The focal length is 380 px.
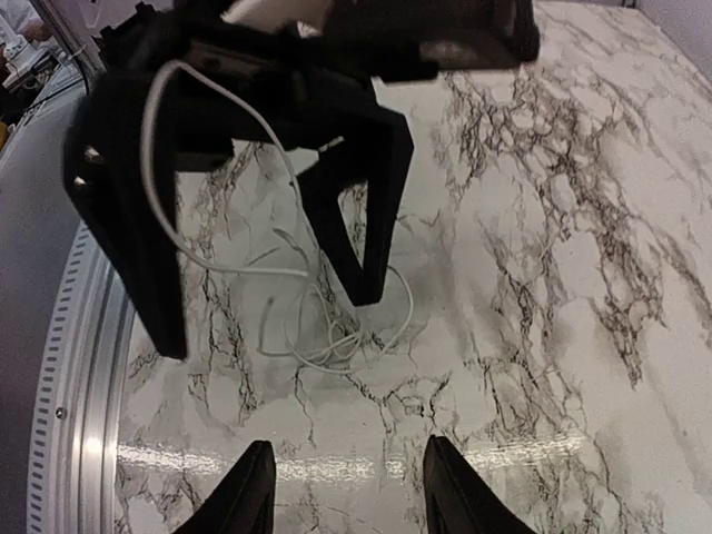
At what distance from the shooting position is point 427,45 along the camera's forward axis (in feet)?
0.27

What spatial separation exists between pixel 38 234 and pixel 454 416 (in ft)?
1.72

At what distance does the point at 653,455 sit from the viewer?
174 millimetres

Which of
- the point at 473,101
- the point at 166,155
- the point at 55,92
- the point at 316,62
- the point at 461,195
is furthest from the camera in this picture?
the point at 55,92

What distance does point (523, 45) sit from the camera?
0.07 m

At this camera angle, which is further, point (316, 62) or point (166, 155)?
point (316, 62)

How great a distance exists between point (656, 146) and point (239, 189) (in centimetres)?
41.7

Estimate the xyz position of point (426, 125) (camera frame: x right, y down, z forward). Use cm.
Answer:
(7.5, -13.1, 34.1)

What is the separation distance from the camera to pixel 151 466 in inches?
9.14

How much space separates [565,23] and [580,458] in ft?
1.75

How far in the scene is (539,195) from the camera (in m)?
0.28

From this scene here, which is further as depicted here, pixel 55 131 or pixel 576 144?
pixel 55 131

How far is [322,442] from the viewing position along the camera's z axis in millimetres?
226

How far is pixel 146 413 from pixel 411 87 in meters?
0.39

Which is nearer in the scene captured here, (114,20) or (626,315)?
(626,315)

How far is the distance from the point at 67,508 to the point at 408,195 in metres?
0.40

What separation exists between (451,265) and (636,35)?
1.648 feet

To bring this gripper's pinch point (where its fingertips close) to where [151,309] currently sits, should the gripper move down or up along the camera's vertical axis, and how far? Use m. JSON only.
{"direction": "up", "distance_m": 0.039}

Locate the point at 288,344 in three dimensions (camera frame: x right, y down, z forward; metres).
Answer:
(-0.040, 0.056, 0.262)

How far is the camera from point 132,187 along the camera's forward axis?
84 millimetres

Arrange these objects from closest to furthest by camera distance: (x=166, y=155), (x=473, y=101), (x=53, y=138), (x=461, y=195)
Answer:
1. (x=166, y=155)
2. (x=461, y=195)
3. (x=473, y=101)
4. (x=53, y=138)

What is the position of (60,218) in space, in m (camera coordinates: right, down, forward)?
(-0.365, -0.058, 0.395)

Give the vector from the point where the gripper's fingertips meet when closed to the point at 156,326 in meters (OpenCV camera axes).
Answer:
(-0.056, -0.034, 0.007)

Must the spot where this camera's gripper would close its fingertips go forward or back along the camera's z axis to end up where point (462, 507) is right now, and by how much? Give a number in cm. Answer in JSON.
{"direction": "back", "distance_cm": 2.9}

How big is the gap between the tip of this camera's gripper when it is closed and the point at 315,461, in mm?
148

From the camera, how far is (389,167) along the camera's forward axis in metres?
0.16

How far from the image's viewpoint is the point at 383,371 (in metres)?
0.24
